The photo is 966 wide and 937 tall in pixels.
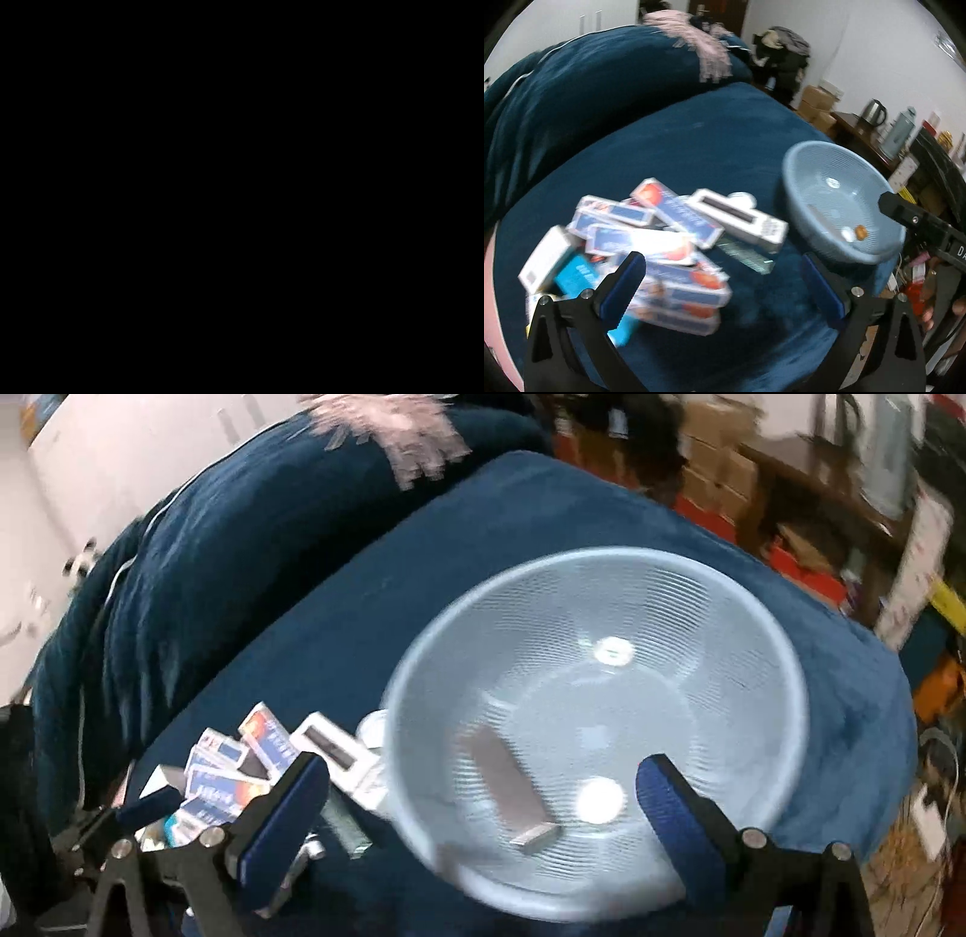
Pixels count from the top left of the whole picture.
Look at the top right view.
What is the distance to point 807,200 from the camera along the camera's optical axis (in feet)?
1.10

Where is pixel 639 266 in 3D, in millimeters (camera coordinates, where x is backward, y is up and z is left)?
(-96, -38, 50)

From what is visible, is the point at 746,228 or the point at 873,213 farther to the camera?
the point at 873,213

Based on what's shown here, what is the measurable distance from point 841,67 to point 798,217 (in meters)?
1.70

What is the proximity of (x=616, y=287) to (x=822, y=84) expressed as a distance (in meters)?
1.96

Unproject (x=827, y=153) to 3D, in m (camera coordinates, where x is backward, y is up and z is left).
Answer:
(-0.357, 0.103, -0.225)

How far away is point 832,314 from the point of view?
0.06 meters

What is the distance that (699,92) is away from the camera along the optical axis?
590 mm

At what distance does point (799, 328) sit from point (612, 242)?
10.46 inches

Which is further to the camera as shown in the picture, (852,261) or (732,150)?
(732,150)

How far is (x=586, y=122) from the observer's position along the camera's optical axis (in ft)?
1.09

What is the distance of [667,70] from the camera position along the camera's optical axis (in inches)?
17.10

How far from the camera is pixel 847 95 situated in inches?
45.75

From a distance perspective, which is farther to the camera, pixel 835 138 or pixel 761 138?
pixel 835 138

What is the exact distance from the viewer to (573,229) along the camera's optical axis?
194mm

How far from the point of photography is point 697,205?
260mm

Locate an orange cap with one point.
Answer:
(861, 232)

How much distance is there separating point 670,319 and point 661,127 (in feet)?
1.48
